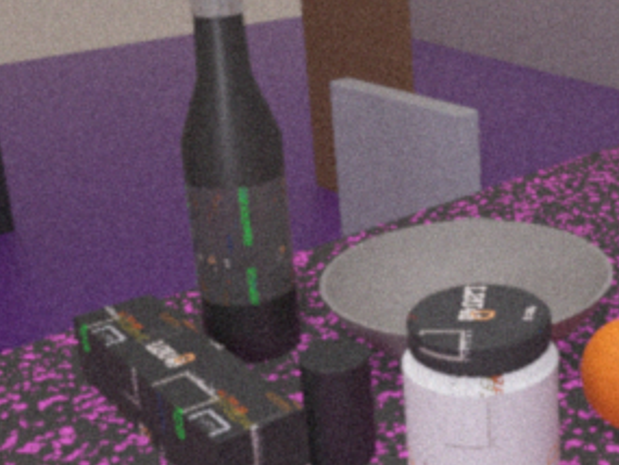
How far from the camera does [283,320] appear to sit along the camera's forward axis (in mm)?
699

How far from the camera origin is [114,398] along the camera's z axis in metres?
0.66

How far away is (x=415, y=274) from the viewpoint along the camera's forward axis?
757mm

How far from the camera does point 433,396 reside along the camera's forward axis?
0.41m

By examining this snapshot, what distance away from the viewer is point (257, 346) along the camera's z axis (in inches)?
27.41

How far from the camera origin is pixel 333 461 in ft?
1.88
